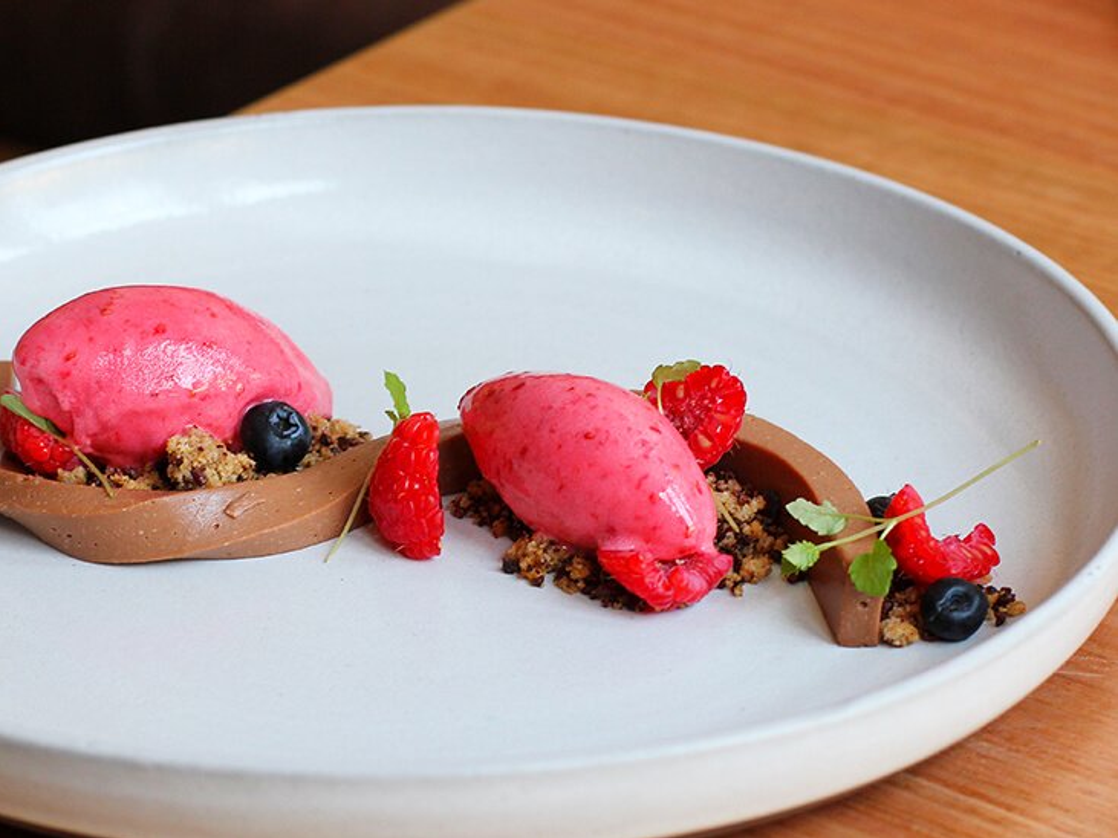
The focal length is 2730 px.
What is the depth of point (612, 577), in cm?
49.1
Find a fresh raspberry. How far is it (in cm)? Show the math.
Position in the image: (410, 488)
Edges: (409, 557), (413, 415)
Size in the image = √((413 − 409)² + (557 − 415)²) = 142 px
Physical size ≈ 2.6 cm
Distance = focal length × physical size ÷ size in the image = 2730 × 2.6 ÷ 142 = 50.0 cm
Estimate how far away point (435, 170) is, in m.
0.640
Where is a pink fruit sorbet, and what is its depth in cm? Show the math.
Position in the image: (156, 370)
Edges: (14, 370), (314, 367)
Size in the image = √((314 − 14)² + (370 − 367)²) = 300 px
Physical size ≈ 5.7 cm
Distance = focal length × physical size ÷ size in the image = 2730 × 5.7 ÷ 300 = 51.9 cm
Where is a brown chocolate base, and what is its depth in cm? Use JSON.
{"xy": [321, 497], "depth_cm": 50.8}
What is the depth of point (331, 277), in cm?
60.8
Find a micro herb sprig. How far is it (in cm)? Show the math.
Position in the image: (881, 526)
Edges: (783, 568), (1039, 442)
Size in the image = √((1039 − 783)² + (568 − 442)²) = 285 px
Physical size ≈ 5.0 cm
Distance = focal length × physical size ÷ size in the image = 2730 × 5.0 ÷ 285 = 47.9 cm
